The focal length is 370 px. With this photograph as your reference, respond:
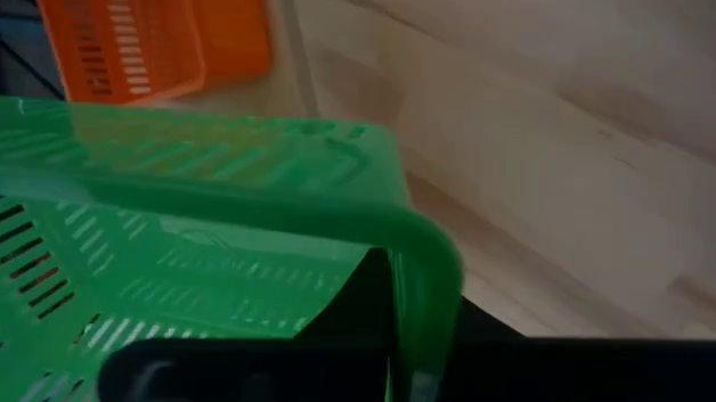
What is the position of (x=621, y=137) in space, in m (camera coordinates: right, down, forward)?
(0.179, -0.043, 0.248)

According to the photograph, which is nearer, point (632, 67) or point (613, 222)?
point (632, 67)

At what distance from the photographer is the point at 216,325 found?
0.191 metres

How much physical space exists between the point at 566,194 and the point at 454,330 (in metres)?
0.258

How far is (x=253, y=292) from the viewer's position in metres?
0.193

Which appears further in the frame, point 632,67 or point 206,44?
point 632,67

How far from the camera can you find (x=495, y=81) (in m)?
0.284

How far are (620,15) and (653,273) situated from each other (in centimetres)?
17.6

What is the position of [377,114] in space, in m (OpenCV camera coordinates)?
(0.019, -0.081, 0.348)

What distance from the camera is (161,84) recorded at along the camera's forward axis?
28.1 cm

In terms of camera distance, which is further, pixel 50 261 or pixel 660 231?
pixel 660 231

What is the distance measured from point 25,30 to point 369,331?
8.290ft

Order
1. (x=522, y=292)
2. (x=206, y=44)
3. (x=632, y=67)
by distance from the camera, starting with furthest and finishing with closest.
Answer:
(x=522, y=292) > (x=632, y=67) > (x=206, y=44)

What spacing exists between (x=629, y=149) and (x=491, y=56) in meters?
0.116

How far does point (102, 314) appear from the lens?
19.2cm

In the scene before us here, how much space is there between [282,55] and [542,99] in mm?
188

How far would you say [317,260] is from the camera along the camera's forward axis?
0.193 m

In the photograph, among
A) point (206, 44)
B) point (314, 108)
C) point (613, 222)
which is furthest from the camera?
point (314, 108)

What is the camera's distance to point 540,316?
308 millimetres

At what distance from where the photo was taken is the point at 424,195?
341 millimetres

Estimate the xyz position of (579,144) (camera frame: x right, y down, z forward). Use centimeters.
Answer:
(15.9, -4.1, 26.3)

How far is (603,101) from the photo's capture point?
0.249 meters

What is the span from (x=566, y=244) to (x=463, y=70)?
0.159 m
